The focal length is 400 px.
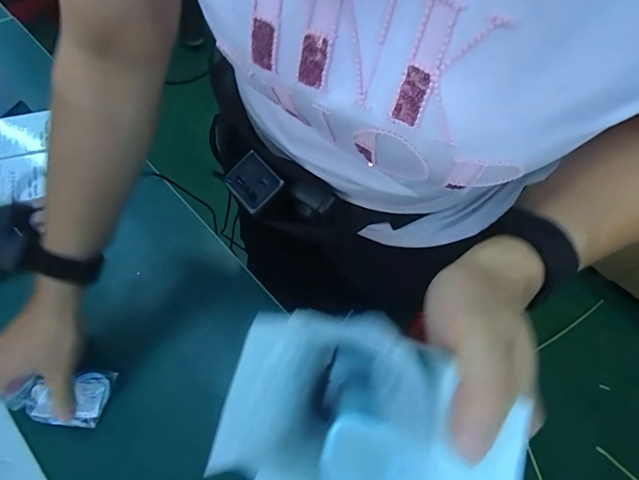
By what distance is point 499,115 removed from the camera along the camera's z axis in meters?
0.17

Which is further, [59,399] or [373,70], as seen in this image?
[59,399]

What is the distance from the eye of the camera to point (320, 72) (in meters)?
0.19

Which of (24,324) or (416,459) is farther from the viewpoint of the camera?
(24,324)

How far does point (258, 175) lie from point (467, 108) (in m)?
0.26

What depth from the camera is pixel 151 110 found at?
13.57 inches

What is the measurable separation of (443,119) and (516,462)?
0.14 meters

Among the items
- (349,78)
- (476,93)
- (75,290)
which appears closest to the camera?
(476,93)

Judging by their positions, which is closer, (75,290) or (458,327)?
(458,327)

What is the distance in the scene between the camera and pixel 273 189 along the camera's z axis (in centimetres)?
39.3

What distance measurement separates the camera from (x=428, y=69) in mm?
172

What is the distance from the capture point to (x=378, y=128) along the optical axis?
0.663 feet

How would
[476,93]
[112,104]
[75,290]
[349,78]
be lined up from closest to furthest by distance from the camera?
[476,93]
[349,78]
[112,104]
[75,290]

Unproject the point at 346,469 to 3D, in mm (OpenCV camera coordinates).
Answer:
(12, 100, 174)

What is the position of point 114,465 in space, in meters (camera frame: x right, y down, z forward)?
(-0.212, 0.233, 0.408)

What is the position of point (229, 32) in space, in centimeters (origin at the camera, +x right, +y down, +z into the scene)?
(-4.5, -10.5, 20.1)

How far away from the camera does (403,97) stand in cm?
18.4

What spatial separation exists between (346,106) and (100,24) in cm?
21.3

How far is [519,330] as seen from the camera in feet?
0.60

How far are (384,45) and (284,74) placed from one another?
52mm

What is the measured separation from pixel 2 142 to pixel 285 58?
0.50 m

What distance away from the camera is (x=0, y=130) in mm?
513

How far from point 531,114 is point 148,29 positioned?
0.906 feet
